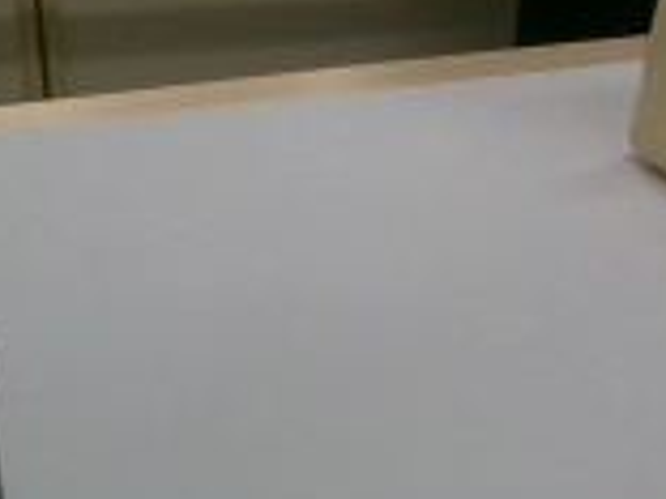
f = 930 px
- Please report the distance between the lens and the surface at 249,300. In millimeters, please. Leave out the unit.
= 321
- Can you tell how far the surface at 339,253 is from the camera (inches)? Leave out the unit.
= 13.9
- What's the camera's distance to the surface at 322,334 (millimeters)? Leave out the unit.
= 304
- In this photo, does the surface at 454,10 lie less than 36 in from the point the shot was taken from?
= no
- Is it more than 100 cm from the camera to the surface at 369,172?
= no
